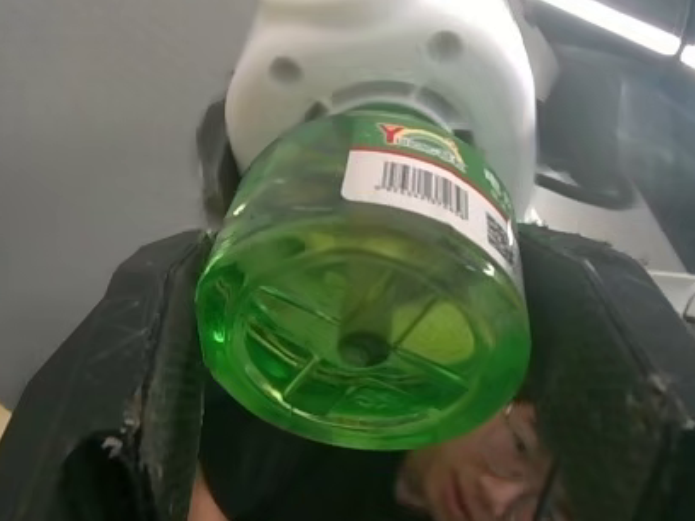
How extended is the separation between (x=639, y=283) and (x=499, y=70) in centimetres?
4.7

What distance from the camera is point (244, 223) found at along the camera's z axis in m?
0.084

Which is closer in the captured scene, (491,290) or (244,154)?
(491,290)

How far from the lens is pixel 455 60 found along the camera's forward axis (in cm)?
10.9

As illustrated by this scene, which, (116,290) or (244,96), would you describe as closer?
(116,290)

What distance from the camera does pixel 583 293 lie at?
0.257ft

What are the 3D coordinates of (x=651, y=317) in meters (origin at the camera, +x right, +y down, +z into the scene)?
(0.032, 0.006, 0.073)

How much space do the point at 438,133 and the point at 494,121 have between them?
0.87 inches

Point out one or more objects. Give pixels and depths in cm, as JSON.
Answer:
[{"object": "person", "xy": [477, 475], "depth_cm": 74.7}, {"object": "green liquid bottle", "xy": [361, 305], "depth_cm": 8.5}]

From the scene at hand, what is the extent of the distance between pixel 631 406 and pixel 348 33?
69mm

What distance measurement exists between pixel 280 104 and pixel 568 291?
0.058 m

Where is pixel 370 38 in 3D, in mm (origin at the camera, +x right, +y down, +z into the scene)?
(4, -36, 106)

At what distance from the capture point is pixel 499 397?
9.2cm

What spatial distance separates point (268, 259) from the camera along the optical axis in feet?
0.269

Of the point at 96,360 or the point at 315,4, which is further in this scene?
the point at 315,4

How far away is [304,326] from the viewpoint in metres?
0.089

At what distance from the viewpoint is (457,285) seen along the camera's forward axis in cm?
8.1

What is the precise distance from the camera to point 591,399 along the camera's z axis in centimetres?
7.5
